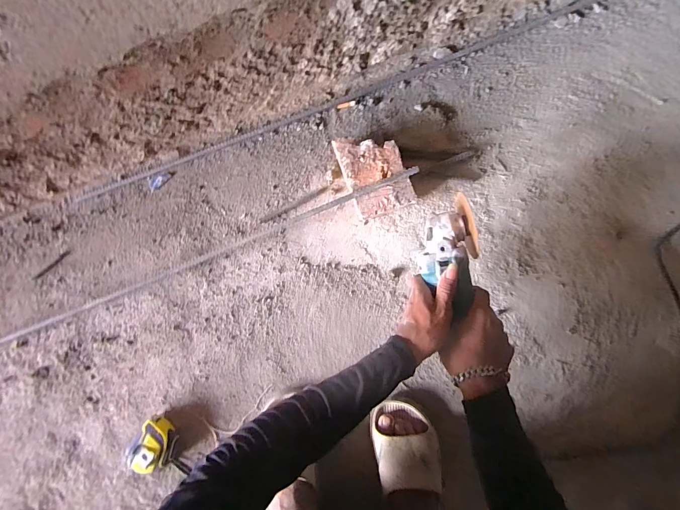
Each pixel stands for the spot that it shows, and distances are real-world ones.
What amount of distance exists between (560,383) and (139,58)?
787 mm

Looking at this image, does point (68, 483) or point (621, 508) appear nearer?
point (621, 508)

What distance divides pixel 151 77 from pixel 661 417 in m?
0.941

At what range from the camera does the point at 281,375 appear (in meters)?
0.552

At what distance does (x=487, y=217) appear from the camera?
561 mm

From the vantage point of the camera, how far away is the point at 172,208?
604 millimetres

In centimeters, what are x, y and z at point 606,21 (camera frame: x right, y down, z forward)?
(50.7, -44.5, 60.0)

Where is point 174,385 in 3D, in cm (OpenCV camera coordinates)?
(-29.5, 23.2, 56.2)

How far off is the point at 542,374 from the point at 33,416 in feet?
2.979

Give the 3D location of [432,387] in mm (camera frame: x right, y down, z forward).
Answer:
(155, 223, 530)

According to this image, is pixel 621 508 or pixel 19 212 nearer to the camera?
pixel 621 508

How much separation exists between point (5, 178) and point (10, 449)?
0.491 meters

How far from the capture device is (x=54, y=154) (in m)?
0.523

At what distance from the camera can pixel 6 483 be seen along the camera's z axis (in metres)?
0.573

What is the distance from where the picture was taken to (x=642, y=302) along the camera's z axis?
1.721 ft

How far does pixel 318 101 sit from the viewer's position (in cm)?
60.9

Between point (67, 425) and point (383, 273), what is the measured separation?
0.641 m

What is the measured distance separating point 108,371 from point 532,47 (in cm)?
99.2

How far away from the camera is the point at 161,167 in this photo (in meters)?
0.613

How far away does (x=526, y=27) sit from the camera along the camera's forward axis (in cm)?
60.2
